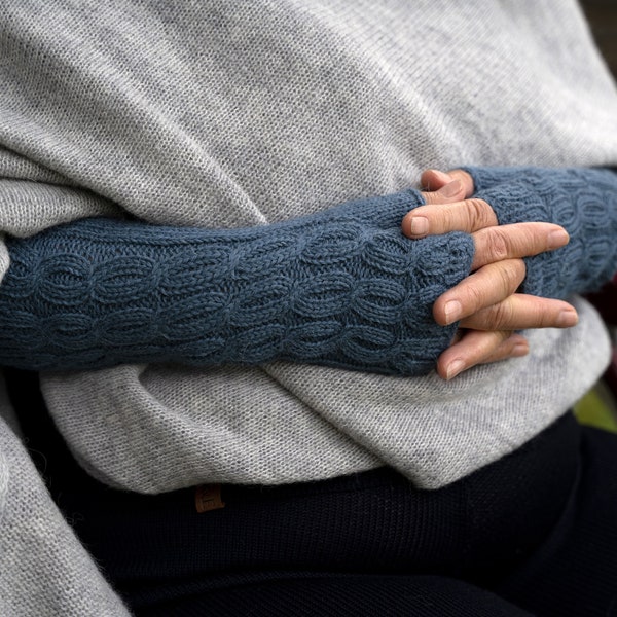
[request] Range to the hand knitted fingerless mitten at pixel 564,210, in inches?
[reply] It's 22.9 inches away.
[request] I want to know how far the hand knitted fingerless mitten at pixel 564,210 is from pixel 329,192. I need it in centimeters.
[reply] Around 13.3 centimeters.
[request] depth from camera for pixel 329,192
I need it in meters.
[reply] Somewhere near 0.548 meters.
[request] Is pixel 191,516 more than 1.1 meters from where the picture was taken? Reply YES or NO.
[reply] NO
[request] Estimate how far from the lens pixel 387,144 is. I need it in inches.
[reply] Somewhere near 21.9 inches.
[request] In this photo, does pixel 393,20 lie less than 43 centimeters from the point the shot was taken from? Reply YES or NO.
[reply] NO
